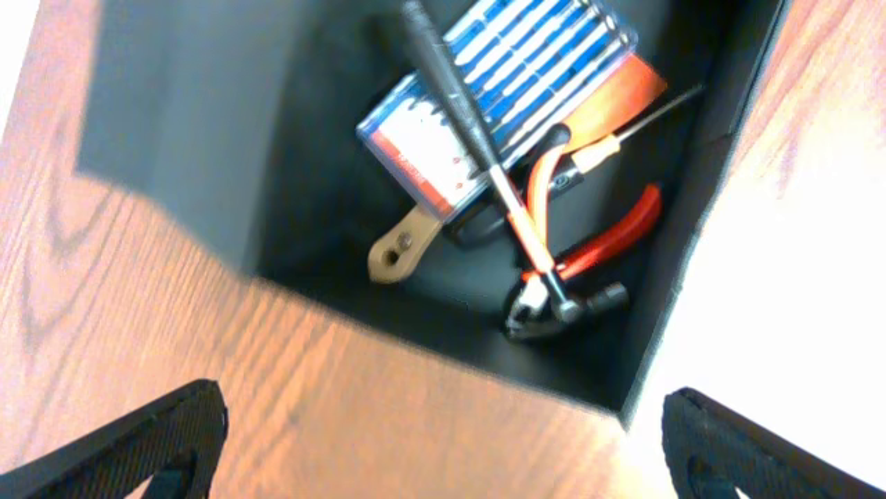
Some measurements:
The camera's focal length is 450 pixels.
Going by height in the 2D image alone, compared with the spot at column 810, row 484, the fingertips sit higher.
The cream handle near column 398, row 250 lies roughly 17.0 cm from the fingertips.
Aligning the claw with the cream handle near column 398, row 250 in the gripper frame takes 2.8 cm left and 4.2 cm down.
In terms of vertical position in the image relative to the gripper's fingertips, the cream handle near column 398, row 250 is further up.
